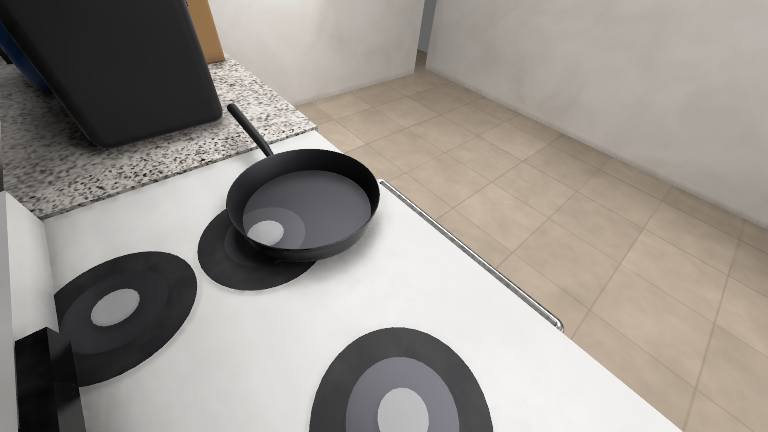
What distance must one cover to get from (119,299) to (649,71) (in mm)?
3075

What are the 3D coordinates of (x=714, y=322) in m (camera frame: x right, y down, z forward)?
(1.680, 0.541, 1.460)

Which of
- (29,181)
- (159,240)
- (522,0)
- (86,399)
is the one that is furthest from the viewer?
(522,0)

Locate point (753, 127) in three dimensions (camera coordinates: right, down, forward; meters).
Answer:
(2.369, -0.567, 1.841)

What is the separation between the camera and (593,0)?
2.14 metres

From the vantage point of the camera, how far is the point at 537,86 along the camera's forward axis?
2685 mm

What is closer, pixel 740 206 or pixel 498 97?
pixel 740 206

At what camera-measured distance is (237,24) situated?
1.98 metres

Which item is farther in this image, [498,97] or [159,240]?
[498,97]

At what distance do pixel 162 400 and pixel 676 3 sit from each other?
307.0 cm

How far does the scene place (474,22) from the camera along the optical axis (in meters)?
2.86

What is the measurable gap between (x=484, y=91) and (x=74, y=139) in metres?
3.26

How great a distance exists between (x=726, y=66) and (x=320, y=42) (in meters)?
2.83

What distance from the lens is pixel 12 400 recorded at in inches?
10.11

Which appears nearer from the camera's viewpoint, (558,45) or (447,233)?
(447,233)

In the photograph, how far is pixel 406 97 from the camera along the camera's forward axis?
2.95m

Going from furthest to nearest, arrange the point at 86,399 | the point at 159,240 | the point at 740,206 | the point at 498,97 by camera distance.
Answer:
the point at 498,97 → the point at 740,206 → the point at 159,240 → the point at 86,399

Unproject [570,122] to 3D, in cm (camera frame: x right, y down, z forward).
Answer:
(169.6, -85.0, 261.1)

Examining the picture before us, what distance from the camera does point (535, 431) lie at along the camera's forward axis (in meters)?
0.33

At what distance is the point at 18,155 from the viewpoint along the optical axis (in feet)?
1.87

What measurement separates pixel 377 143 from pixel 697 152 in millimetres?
2341

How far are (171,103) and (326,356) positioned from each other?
61.4 cm

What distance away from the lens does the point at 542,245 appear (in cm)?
172.0
